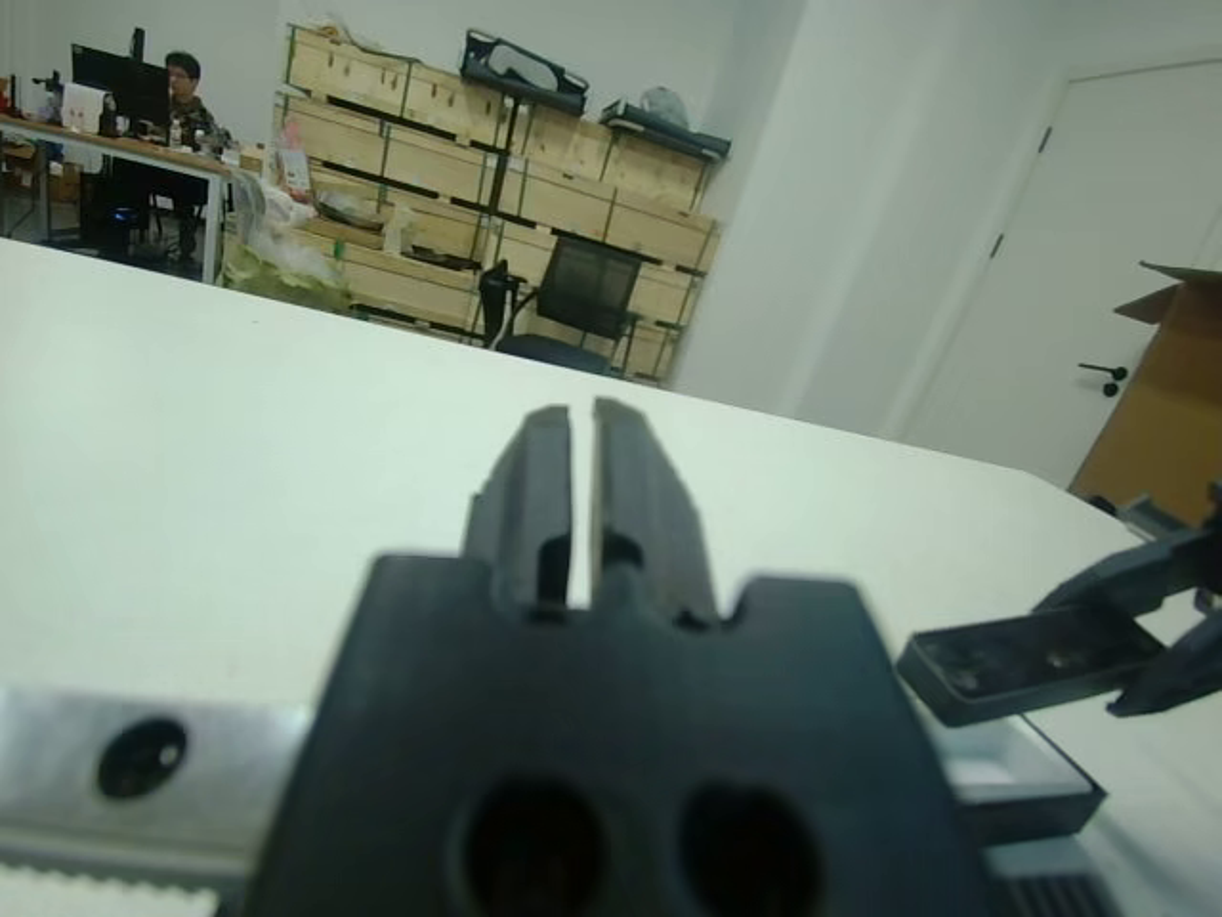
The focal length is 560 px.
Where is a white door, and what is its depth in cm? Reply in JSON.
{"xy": [1096, 266], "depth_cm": 203.2}
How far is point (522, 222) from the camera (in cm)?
245.9
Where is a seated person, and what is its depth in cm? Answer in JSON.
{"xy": [184, 85], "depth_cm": 277.4}
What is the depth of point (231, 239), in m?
2.132
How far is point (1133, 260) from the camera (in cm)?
190.7
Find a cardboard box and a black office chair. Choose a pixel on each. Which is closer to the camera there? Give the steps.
Cardboard box: pixel (1163, 413), depth ~ 153.1 cm
Black office chair: pixel (579, 302), depth ~ 232.8 cm
Depths: 153.1 < 232.8
Closer to the camera: cardboard box
